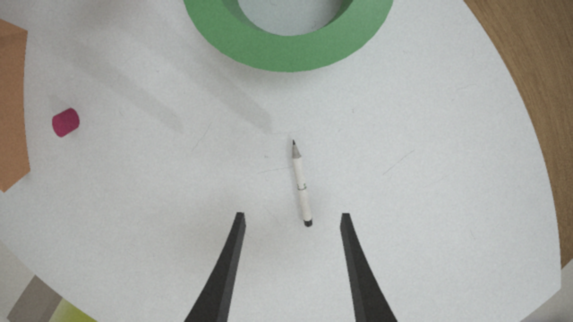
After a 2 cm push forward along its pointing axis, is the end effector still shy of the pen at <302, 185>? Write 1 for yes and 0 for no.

1

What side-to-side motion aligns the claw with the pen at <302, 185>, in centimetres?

0.7 to the right

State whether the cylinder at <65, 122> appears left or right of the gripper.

left

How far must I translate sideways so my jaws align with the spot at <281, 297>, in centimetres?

1.3 to the left

